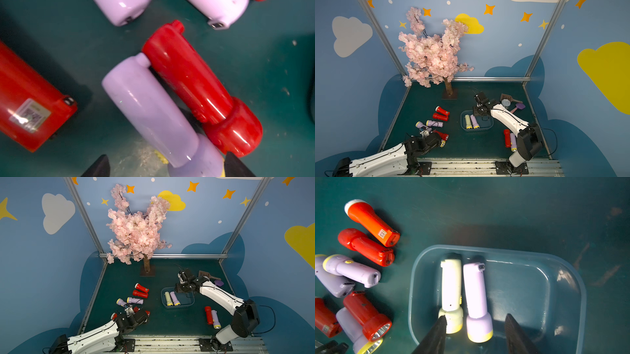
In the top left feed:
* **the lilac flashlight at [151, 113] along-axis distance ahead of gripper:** 0.018 meters
